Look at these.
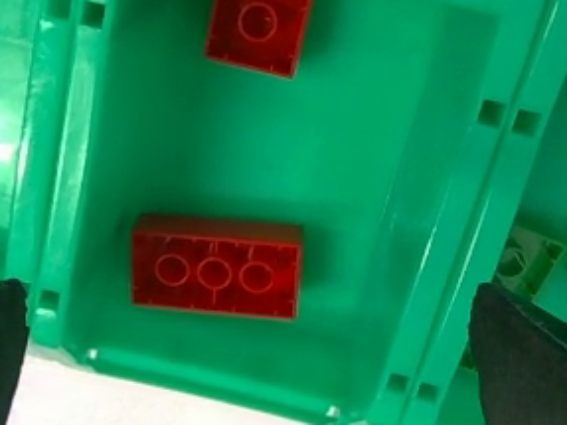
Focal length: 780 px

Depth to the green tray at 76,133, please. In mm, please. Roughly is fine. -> approximately 220 mm
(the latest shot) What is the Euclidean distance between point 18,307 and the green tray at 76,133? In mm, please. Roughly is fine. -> approximately 84 mm
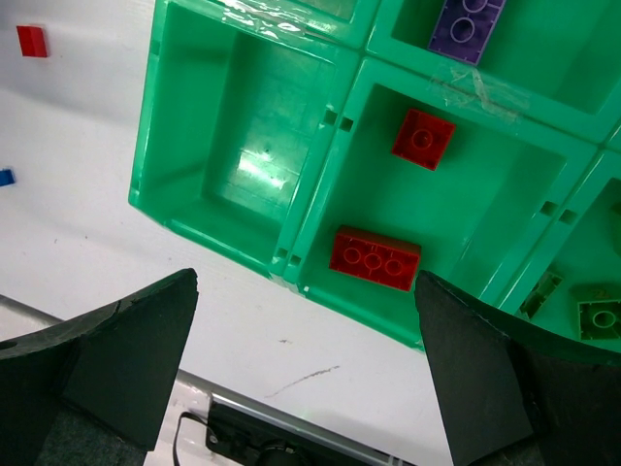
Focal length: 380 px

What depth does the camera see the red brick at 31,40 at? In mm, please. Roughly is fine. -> approximately 321 mm
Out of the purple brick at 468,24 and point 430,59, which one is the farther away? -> the purple brick at 468,24
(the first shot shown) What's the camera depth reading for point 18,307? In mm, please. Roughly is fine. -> approximately 148 mm
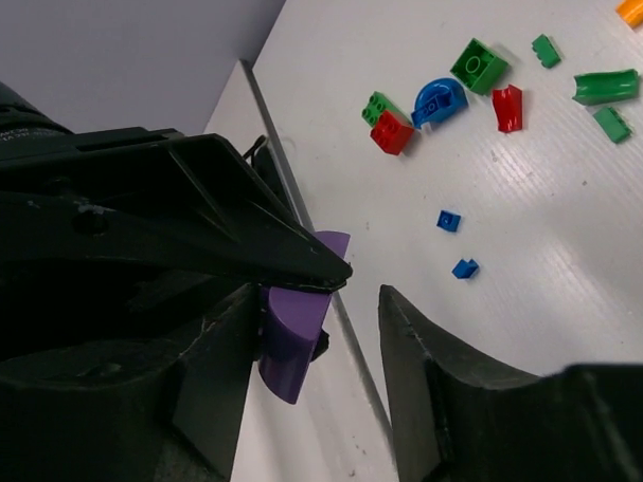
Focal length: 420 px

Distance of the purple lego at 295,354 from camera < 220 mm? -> yes
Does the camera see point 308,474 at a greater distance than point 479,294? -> yes
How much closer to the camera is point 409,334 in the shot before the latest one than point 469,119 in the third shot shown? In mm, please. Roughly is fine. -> 84 mm
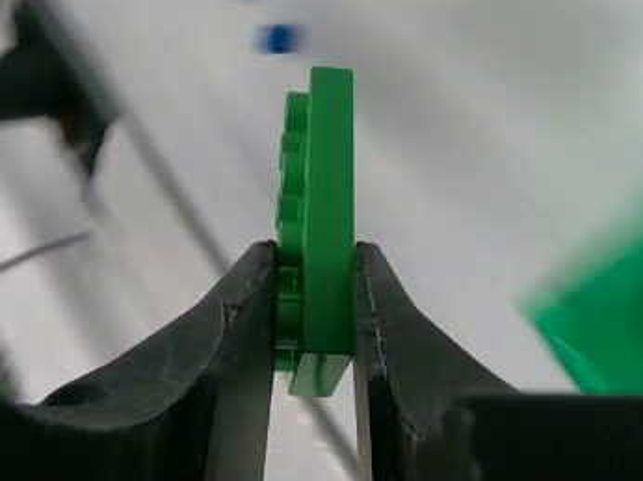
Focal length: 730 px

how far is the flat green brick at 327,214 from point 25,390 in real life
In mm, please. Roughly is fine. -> approximately 906 mm
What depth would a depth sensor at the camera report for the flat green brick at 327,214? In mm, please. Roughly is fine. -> approximately 143 mm
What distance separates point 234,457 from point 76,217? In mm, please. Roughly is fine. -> approximately 647 mm
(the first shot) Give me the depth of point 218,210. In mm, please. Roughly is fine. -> approximately 307 mm
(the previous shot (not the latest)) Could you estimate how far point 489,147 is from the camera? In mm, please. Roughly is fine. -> approximately 344 mm
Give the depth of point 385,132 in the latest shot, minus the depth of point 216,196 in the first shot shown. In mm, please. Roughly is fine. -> 59 mm
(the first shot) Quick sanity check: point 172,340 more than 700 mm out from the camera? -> no
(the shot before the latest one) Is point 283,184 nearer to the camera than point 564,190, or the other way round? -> point 564,190
